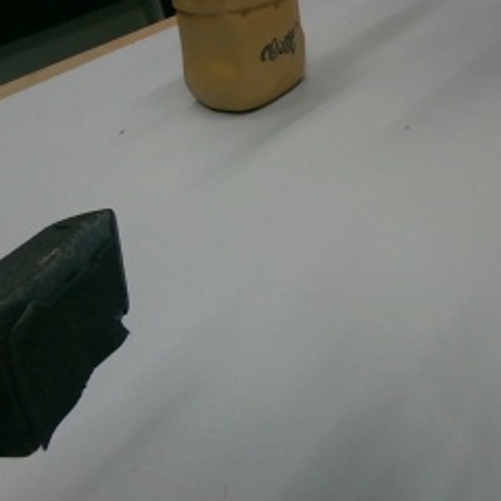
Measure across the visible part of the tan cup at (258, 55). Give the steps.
Real size: about 7.8 cm
Opposite edges: (182, 55), (303, 55)
Size in pixels = 303 - 182 = 121 px
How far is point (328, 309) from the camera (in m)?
0.171
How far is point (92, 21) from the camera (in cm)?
159.3
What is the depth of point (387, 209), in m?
0.209
